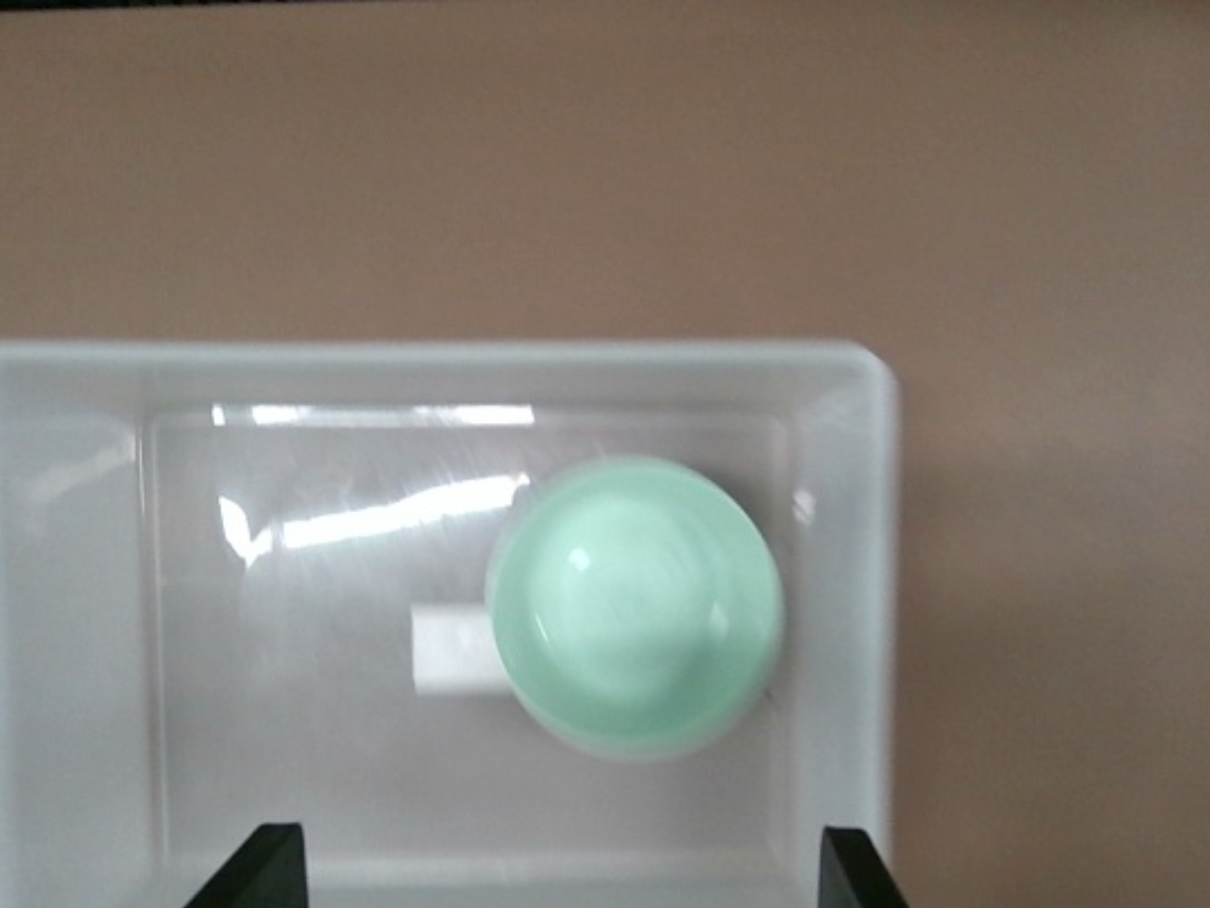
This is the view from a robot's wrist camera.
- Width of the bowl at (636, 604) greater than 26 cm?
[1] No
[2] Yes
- 1
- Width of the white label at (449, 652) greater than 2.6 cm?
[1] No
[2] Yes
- 2
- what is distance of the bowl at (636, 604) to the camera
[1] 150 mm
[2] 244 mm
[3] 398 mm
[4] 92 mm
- 3
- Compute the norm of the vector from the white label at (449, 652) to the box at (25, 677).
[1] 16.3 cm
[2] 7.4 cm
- 1
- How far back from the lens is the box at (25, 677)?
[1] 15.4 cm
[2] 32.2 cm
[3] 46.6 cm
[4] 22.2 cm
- 2
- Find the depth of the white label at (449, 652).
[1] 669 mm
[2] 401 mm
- 2
